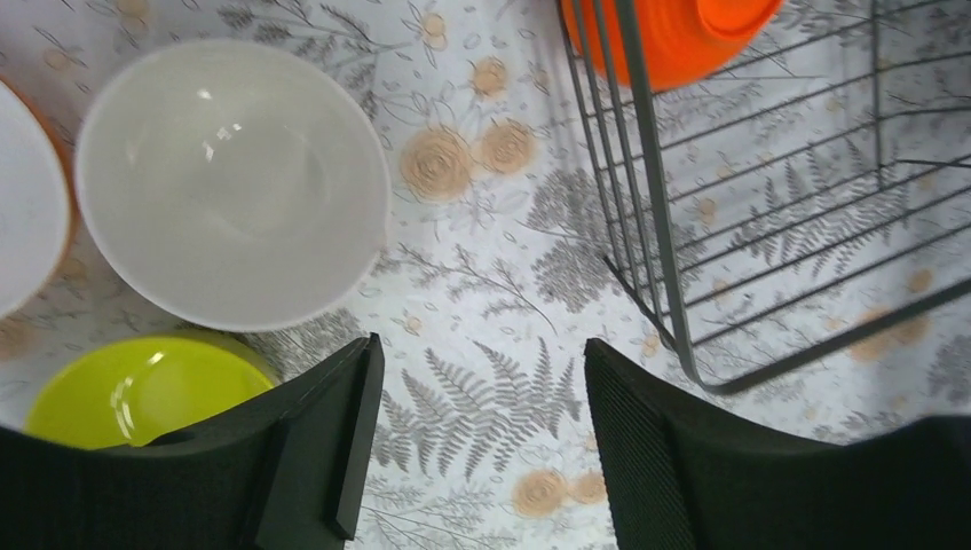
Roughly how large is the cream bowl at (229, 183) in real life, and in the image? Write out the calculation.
True size ≈ 11.6 cm
Opposite edges: (233, 40), (233, 330)
Size in the image = 330 − 40 = 290 px
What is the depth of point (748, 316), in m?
0.353
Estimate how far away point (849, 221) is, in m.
0.352
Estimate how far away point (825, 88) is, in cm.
31.8
